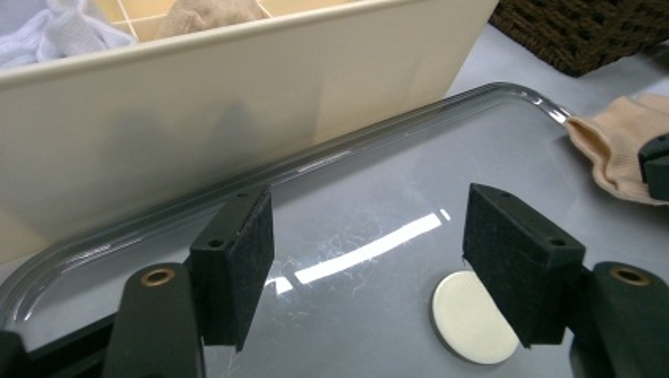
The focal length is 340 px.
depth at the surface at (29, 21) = 10 cm
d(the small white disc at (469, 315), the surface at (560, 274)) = 7 cm
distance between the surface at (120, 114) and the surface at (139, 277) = 6 cm
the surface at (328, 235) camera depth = 15 cm
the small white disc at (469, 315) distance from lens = 13 cm
